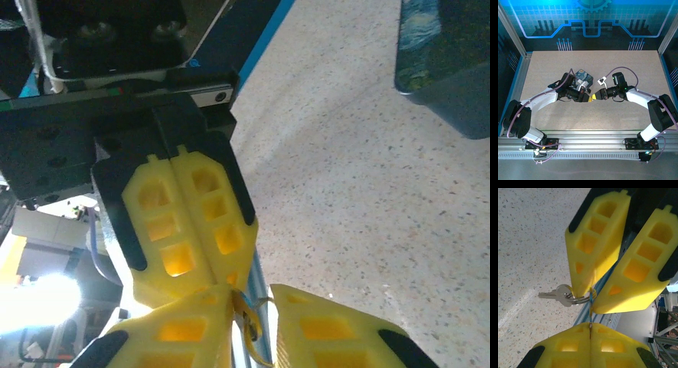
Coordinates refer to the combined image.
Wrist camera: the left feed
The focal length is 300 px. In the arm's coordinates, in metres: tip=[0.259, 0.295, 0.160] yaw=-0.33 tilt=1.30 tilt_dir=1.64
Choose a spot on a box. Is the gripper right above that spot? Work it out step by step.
Box: pixel (447, 62)
Going straight down, the gripper lands at: (477, 343)
Error right in the image ~ 0.067 m, ignoring height (the point only appears left of the landing spot because of the viewpoint)
Error up in the image ~ 0.110 m
Image right, in the arm's axes = (cos(yaw), sin(yaw)) = (cos(-0.33), sin(-0.33)) = (0.946, -0.324)
Image up, in the arm's axes = (-sin(yaw), cos(yaw)) = (0.324, 0.946)
Move = error right * image right + error up * image up = 0.067 * (0.946, -0.324) + 0.110 * (0.324, 0.946) = (0.099, 0.082) m
New position = tip + move = (0.259, 0.295) + (0.099, 0.082) = (0.358, 0.377) m
Length of the move = sqrt(0.099**2 + 0.082**2) = 0.129 m
Lined up (within 0.02 m)? 0.129 >= 0.02, so no
